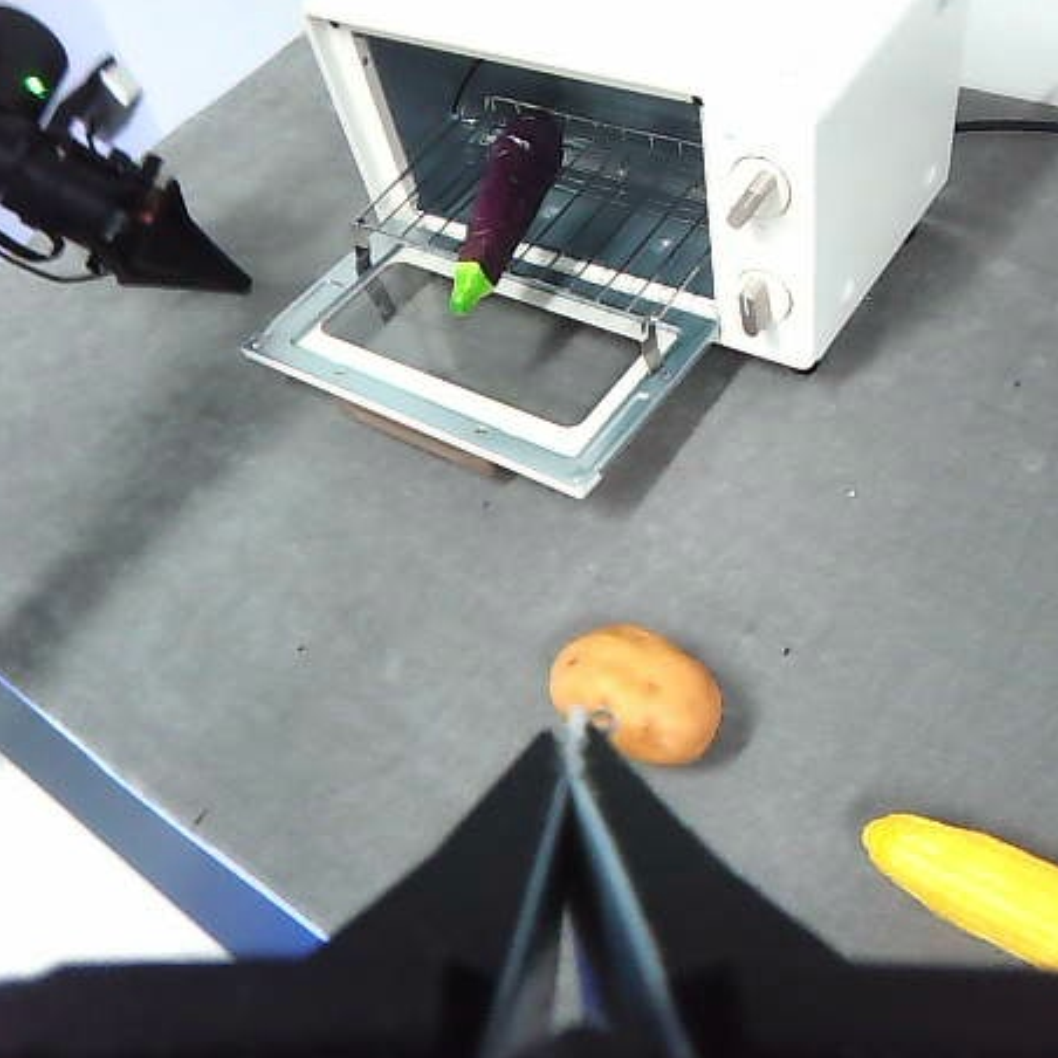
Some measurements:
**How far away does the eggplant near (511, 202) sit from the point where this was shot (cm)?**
Approximately 68.0 centimeters.

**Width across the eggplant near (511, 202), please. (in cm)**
Approximately 3.7 centimeters.

